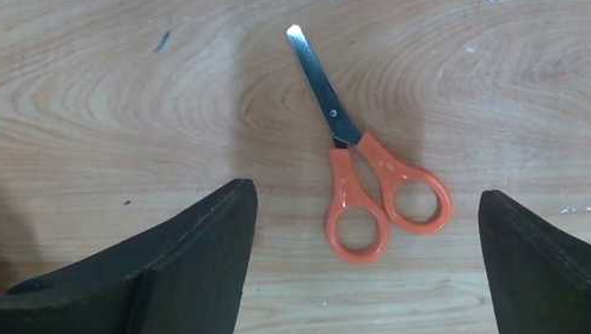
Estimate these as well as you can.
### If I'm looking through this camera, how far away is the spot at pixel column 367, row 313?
20.9 cm

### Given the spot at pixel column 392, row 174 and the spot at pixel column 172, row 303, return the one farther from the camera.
the spot at pixel column 392, row 174

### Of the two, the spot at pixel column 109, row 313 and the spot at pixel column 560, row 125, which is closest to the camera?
the spot at pixel column 109, row 313

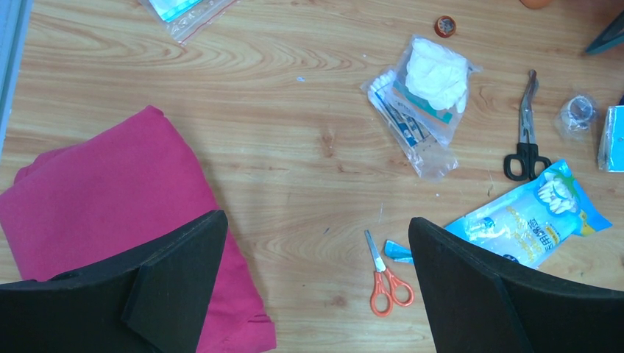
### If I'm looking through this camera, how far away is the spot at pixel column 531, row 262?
35.0 cm

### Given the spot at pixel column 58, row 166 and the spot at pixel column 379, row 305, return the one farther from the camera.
the spot at pixel column 379, row 305

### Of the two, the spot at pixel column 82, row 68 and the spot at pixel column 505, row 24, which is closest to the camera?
the spot at pixel column 82, row 68

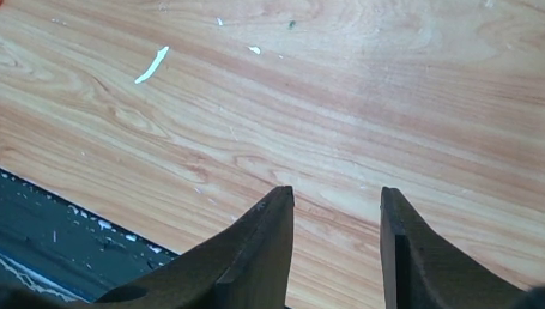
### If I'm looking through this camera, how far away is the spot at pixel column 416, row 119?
23.7 cm

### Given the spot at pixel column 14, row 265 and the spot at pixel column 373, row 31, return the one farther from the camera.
the spot at pixel column 14, row 265

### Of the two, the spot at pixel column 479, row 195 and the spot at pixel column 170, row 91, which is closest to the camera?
the spot at pixel column 479, row 195

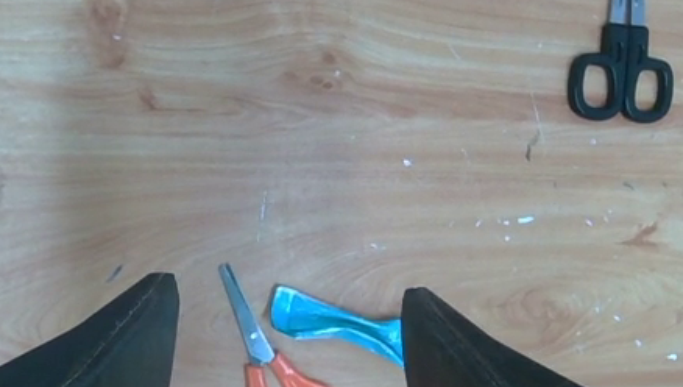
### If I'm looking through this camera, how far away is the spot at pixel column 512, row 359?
10.0 cm

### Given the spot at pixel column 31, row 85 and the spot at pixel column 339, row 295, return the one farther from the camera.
the spot at pixel column 339, row 295

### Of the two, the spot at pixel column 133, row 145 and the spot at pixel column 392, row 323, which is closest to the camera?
the spot at pixel column 133, row 145

